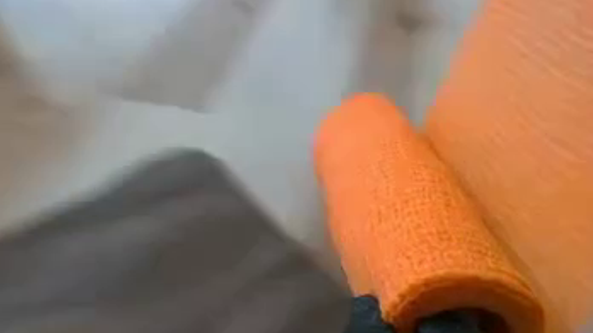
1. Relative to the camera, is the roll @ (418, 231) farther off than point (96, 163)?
No
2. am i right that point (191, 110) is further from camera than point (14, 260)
Yes
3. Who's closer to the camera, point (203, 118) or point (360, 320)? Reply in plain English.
Of point (360, 320) and point (203, 118), the one nearer the lens is point (360, 320).
